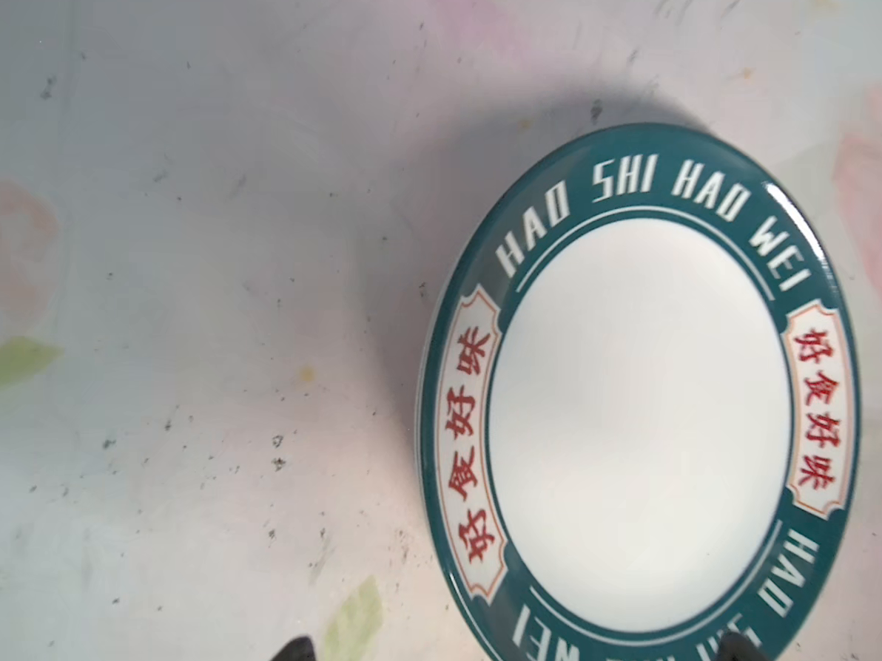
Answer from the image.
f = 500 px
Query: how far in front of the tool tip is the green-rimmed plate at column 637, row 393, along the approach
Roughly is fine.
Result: 117 mm
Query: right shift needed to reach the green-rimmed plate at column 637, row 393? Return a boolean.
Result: True
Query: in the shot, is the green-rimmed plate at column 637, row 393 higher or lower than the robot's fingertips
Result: Higher
